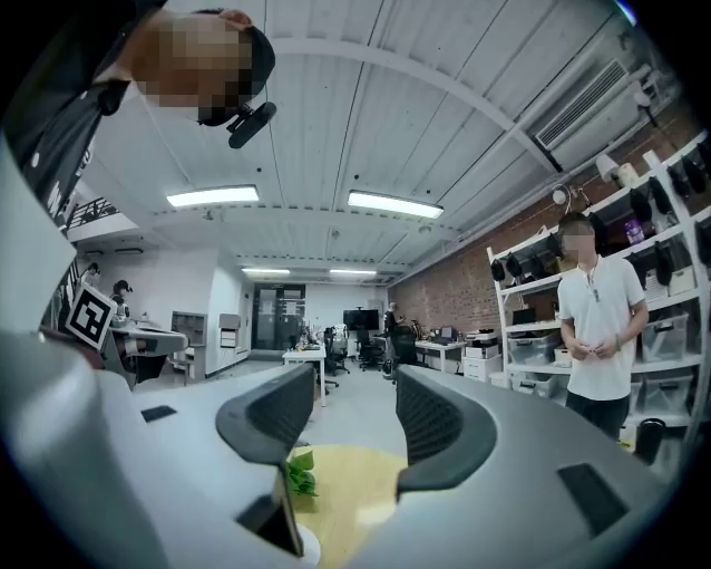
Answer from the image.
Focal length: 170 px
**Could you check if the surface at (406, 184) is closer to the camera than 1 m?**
No.

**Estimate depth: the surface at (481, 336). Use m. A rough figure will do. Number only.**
2.0

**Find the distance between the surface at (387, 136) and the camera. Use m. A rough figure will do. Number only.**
1.3

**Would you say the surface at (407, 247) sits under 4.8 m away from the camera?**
Yes.

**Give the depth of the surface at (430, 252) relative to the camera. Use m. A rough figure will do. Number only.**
3.8

